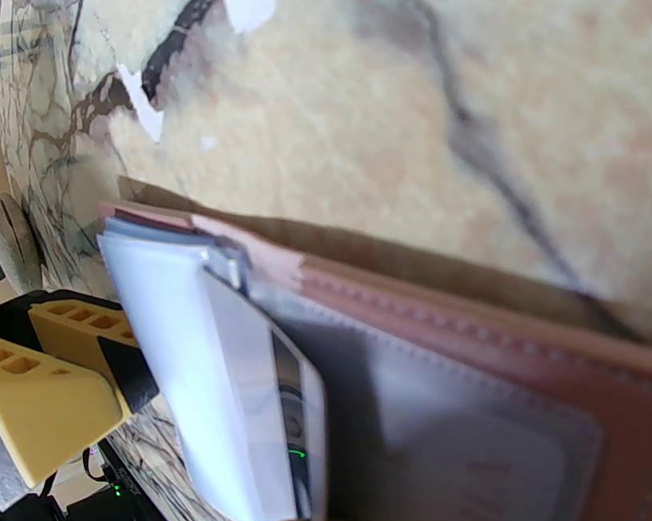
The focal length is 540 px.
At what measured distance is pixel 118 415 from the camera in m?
0.139

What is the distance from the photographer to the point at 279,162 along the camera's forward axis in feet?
0.279

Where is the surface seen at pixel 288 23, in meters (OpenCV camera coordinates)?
(-0.005, -0.034, 0.072)

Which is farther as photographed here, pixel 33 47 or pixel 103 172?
pixel 33 47

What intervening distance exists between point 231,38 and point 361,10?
0.032m

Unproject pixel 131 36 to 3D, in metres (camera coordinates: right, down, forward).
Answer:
(-0.048, -0.055, 0.118)

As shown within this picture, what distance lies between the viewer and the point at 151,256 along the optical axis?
4.81 inches

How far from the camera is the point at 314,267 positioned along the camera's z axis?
0.260 feet

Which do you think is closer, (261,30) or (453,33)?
(453,33)

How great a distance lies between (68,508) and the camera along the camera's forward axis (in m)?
0.367

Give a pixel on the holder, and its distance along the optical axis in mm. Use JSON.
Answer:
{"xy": [522, 399], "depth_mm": 57}

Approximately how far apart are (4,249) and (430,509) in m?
0.412

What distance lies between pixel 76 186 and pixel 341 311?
0.591ft

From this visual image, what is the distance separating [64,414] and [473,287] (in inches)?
4.74

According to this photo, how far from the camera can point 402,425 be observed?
74 millimetres

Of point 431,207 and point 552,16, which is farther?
point 431,207

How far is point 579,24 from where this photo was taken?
0.133 feet

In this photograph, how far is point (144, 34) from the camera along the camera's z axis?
11.1 centimetres
